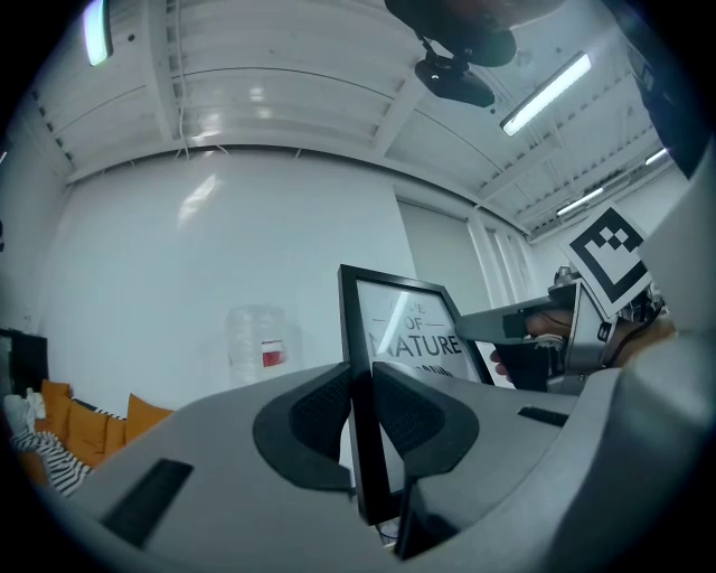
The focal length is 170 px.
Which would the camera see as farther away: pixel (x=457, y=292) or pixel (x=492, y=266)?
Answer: Comparing pixel (x=492, y=266) and pixel (x=457, y=292), the more distant object is pixel (x=492, y=266).
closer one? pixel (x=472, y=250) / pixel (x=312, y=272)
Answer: Between pixel (x=472, y=250) and pixel (x=312, y=272), the one more in the foreground is pixel (x=312, y=272).
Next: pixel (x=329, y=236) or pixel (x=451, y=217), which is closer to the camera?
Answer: Of pixel (x=329, y=236) and pixel (x=451, y=217), the shallower in depth is pixel (x=329, y=236).
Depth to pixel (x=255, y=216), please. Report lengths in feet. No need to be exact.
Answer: From the viewpoint of this photo, pixel (x=255, y=216) is 3 ft away.
